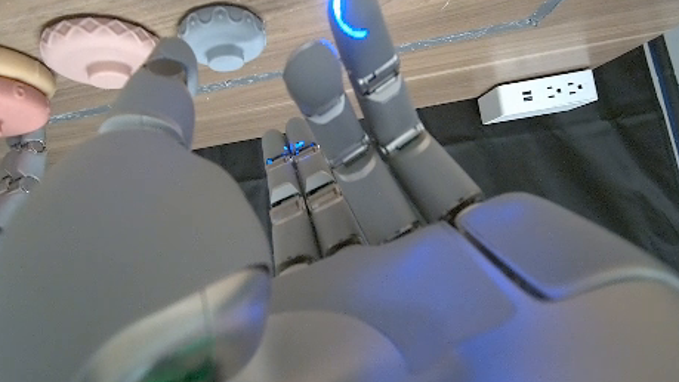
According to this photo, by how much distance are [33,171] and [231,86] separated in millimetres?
180

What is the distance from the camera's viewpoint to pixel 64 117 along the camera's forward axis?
31.5 centimetres

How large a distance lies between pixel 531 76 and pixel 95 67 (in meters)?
0.541

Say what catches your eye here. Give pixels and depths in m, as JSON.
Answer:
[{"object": "grey disc", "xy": [222, 36], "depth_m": 0.201}]

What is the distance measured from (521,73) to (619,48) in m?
0.108

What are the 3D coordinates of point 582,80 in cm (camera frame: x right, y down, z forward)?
(35.1, -15.0, 51.6)

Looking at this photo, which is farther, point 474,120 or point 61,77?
point 474,120

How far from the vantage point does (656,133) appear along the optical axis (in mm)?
574

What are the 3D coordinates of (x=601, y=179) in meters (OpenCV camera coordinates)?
(0.416, -0.019, 0.581)

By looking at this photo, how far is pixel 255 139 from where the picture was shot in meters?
0.581

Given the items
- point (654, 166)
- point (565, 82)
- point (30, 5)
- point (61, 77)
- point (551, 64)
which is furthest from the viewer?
point (654, 166)

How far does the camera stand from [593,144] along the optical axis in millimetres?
580

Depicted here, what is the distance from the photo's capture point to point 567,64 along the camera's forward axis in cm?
47.8

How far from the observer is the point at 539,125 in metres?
0.585

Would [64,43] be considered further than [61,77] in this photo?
No

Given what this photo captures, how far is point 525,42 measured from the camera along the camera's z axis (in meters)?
0.370

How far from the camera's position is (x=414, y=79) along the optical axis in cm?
41.6

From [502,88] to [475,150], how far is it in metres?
0.107
